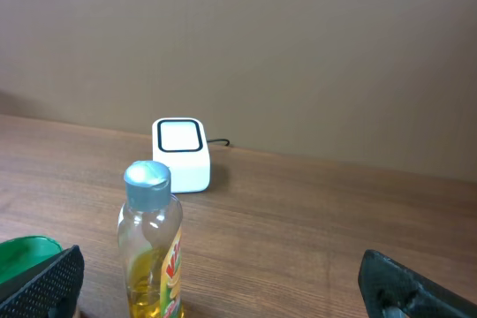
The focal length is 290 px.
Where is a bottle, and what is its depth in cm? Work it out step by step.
Pixel: (150, 216)
Opposite edges: (118, 239), (179, 239)
Size in the image = 179 - 118 = 61 px
Real size ≈ 4.3 cm
Distance from the camera = focal length * real size / size in the image = 290 * 4.3 / 61 = 20.4 cm
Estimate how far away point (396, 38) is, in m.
0.494
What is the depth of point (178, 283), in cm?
23.5
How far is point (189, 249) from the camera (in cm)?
35.2
